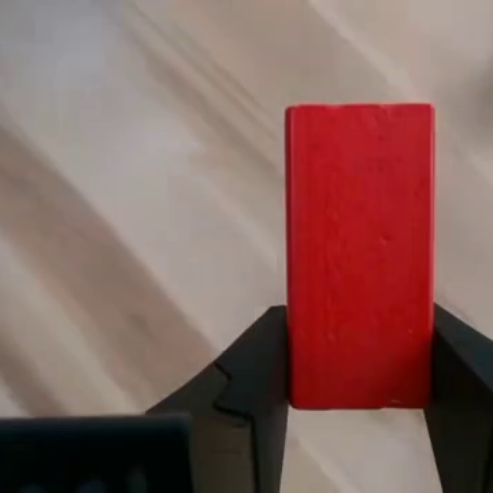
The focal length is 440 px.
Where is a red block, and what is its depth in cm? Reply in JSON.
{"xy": [360, 233], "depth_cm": 8.8}
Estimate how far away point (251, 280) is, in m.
0.195
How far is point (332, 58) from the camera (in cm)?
19.7
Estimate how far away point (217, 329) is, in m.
0.196
